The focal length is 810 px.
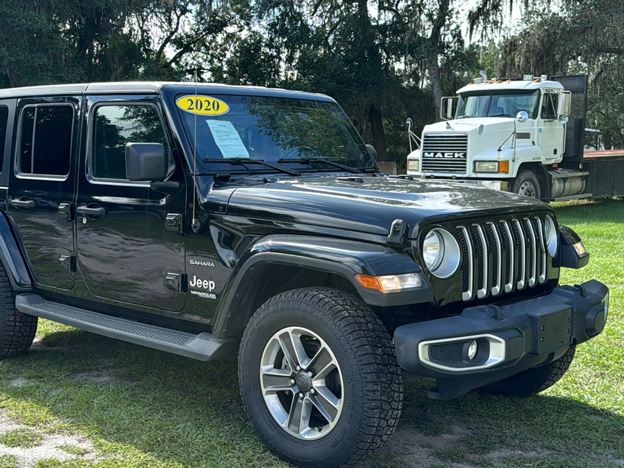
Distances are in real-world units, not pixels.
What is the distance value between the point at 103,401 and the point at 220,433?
3.08 ft

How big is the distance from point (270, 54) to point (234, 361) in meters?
29.0

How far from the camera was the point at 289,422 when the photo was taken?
401 cm

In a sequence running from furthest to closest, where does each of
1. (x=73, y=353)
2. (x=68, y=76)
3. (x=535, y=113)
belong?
(x=68, y=76) → (x=535, y=113) → (x=73, y=353)

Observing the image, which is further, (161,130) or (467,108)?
(467,108)

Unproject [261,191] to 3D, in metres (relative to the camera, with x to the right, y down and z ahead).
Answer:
(-0.27, -0.23, 4.36)

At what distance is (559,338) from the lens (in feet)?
13.4

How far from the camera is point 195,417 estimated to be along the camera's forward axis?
15.3ft

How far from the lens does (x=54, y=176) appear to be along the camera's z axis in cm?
542

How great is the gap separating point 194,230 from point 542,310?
1.91 m

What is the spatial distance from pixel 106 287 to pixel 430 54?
2736 centimetres

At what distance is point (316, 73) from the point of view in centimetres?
3255

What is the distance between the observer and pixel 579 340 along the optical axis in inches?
169

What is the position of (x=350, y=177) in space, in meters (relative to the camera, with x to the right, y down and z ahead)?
(0.23, -0.35, 4.97)

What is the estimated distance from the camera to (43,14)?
88.5 ft

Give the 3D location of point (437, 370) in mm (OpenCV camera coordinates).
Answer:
(561, 611, 3634)

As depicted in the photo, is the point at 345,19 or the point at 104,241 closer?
the point at 104,241

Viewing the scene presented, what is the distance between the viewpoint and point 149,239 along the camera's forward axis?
477cm

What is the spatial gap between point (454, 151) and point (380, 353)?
13298 millimetres

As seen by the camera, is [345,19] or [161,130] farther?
[345,19]

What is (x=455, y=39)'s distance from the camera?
104 ft

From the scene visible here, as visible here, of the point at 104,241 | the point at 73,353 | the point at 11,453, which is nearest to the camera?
the point at 11,453

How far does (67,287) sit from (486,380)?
286cm
